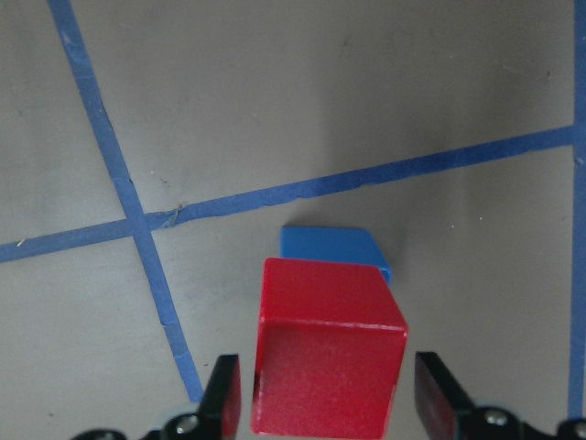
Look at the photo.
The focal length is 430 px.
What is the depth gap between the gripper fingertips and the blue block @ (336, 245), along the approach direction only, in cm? Roughly 5.4 cm.
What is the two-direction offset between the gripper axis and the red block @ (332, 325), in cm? Right 0.1 cm; up 2.5 cm.
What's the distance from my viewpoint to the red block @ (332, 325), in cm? Roughly 13.9 cm.
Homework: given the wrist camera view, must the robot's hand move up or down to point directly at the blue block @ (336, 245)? Up.
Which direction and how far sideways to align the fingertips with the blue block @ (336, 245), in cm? Right 0.9 cm.
